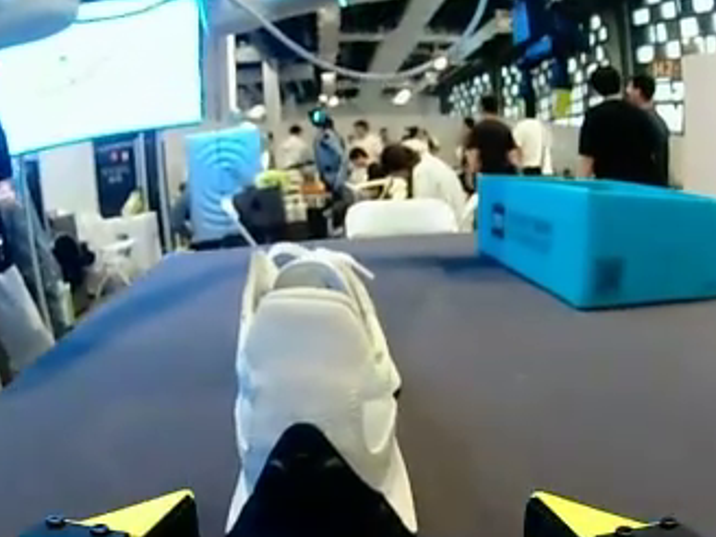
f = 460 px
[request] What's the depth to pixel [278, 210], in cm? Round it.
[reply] 276 cm
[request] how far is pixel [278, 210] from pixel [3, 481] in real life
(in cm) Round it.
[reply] 259 cm
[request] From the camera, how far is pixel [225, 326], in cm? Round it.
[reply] 50 cm
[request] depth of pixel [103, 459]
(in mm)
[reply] 257 mm
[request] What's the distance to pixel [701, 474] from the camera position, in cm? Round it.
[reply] 20 cm
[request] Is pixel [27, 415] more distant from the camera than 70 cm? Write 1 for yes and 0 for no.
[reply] 0
